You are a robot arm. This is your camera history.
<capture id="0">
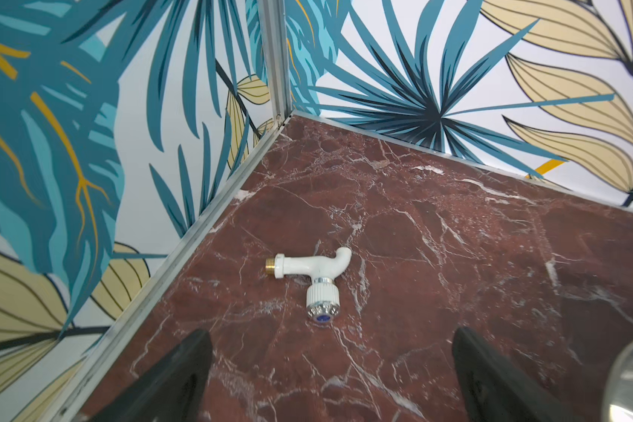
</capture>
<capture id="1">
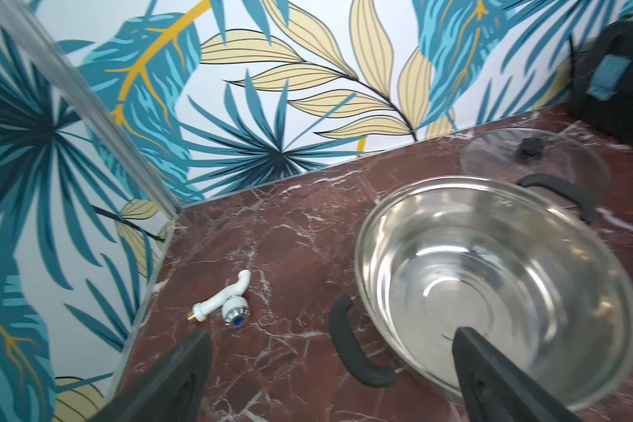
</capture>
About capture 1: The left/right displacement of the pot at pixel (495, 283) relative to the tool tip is 0.239 meters to the right.
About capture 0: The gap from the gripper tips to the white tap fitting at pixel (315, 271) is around 0.210 meters.
